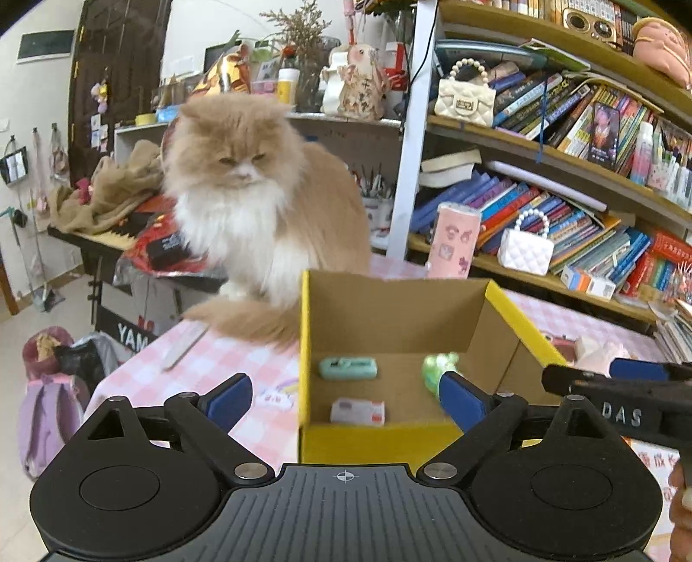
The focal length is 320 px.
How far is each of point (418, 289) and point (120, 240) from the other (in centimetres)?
72.2

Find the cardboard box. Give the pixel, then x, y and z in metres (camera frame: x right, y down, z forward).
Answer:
(510, 311), at (0.188, 0.016, 0.338)

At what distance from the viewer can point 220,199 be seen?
0.350 meters

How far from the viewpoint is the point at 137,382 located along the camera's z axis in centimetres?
31.6

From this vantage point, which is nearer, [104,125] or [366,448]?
[366,448]

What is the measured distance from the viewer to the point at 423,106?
22.10 inches

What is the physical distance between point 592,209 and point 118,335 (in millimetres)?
1549

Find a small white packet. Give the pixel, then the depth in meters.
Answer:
(358, 411), 0.313 meters

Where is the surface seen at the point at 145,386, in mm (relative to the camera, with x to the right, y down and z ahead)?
(-236, 103, 315)

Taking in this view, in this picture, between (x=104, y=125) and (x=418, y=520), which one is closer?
(x=418, y=520)

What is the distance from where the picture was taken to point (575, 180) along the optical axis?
1.964 feet

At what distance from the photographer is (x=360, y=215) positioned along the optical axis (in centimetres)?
47.2

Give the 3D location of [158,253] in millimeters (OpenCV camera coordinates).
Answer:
(-363, -85, 541)

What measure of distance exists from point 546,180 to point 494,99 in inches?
8.35

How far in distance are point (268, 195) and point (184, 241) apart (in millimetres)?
130

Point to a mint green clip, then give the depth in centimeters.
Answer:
(348, 368), 36.9 centimeters

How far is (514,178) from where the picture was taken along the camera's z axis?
63.5cm

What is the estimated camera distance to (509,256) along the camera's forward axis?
0.641 metres

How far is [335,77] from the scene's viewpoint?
55.3 cm

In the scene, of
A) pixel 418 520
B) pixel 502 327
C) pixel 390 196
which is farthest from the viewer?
pixel 390 196
